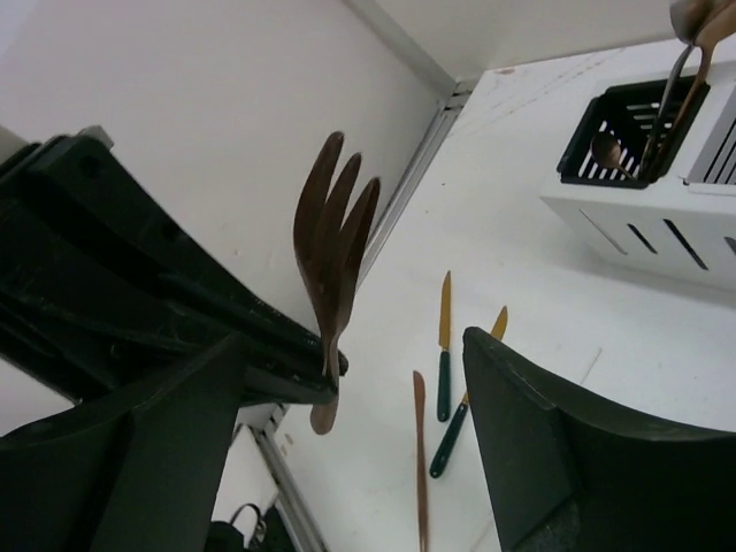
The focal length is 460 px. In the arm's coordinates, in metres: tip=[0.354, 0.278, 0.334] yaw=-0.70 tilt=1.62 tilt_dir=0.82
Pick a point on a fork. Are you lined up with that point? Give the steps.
Fork: pixel (334, 240)
Where the gripper would land if lowered vertically: (684, 525)
Error right in the picture ~ 0.038 m (measured parallel to the ground, though from here the point appears left of the landing spot)
Error up in the picture ~ -0.015 m (measured parallel to the ground, though from here the point appears above the landing spot)
Picture right, in the arm's axes = (cos(yaw), sin(yaw)) = (cos(-0.70), sin(-0.70)) = (0.765, -0.644)
Picture up, in the arm's axes = (-sin(yaw), cos(yaw)) = (0.644, 0.765)
Move = error right * picture right + error up * picture up = 0.038 * (0.765, -0.644) + (-0.015) * (0.644, 0.765) = (0.019, -0.036) m
Target = tip + move = (0.354, 0.278) + (0.019, -0.036) = (0.373, 0.242) m
Length of the move = sqrt(0.019**2 + (-0.036)**2) = 0.041 m
Lined up (within 0.02 m)? 0.041 >= 0.02, so no
